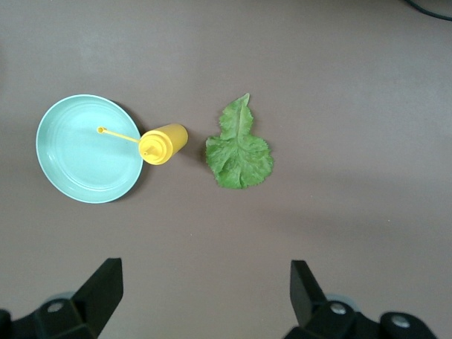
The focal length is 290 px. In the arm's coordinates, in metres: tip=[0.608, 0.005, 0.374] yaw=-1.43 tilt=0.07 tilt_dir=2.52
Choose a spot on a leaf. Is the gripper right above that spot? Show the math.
Leaf: at (239, 160)
Going straight down, the gripper lands at: (229, 160)
Offset right in the image ≈ 0.018 m
Offset up in the image ≈ 0.000 m
Image right, in the arm's axes = (cos(yaw), sin(yaw)) = (cos(-1.43), sin(-1.43)) = (0.140, -0.990)
Image up, in the arm's axes = (-sin(yaw), cos(yaw)) = (0.990, 0.140)
Move = offset right * image right + offset up * image up = 0.018 * (0.140, -0.990) + 0.000 * (0.990, 0.140) = (0.003, -0.018) m
Target = tip + move = (0.608, 0.005) + (0.003, -0.018) = (0.611, -0.013) m
Length of the move = sqrt(0.003^2 + (-0.018)^2) = 0.018 m
Lined up (within 0.02 m)? 0.018 < 0.02, so yes
